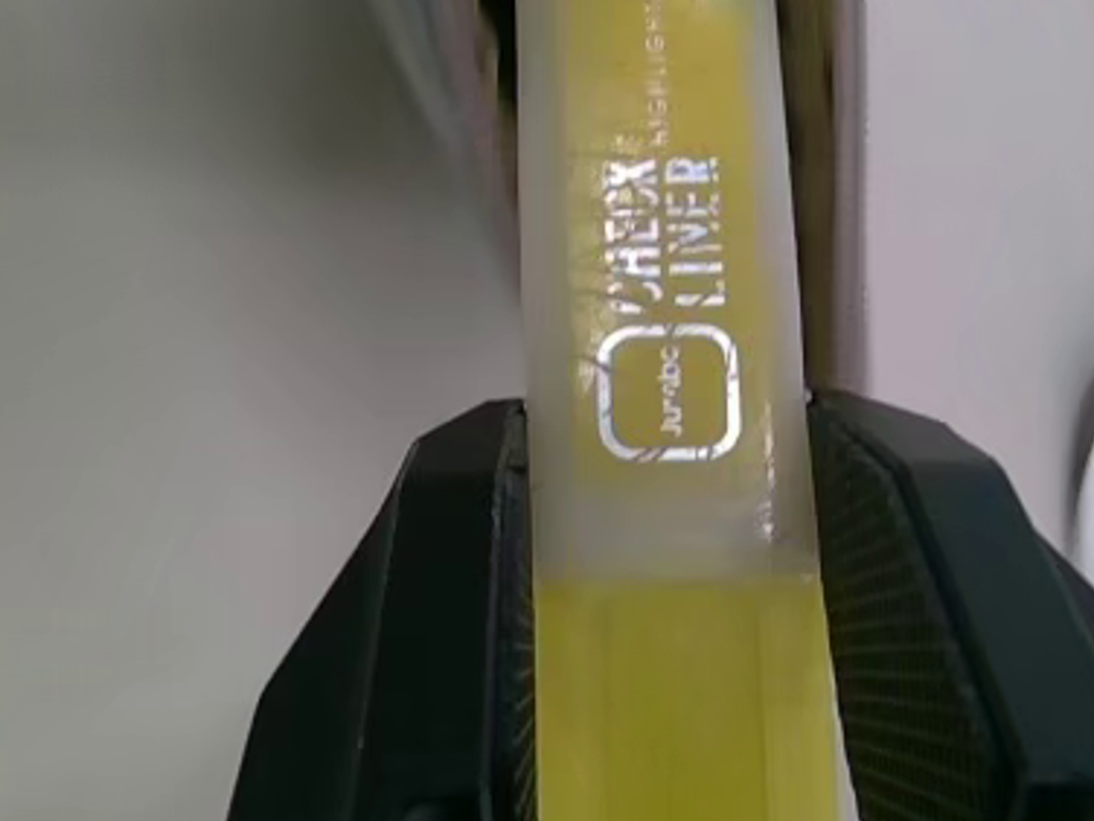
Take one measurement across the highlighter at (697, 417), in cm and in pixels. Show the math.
Actual span ≈ 2.3 cm
Edge pixels: (528, 421), (804, 415)
Apparent span = √((804 - 528)² + (421 - 415)²) = 276 px
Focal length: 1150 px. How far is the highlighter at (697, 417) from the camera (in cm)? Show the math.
Depth = focal length × actual span / apparent span = 1150 × 2.3 / 276 = 9.6 cm
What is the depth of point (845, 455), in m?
0.086
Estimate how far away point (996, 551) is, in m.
0.069
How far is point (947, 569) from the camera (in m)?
0.067
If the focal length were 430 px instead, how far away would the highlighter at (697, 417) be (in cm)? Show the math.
Depth = focal length × actual span / apparent span = 430 × 2.3 / 276 = 3.6 cm
